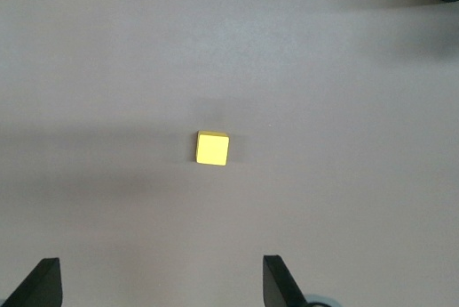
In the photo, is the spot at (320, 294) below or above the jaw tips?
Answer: below
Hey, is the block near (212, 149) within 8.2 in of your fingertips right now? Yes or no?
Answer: no
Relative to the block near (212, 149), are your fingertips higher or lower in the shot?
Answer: lower
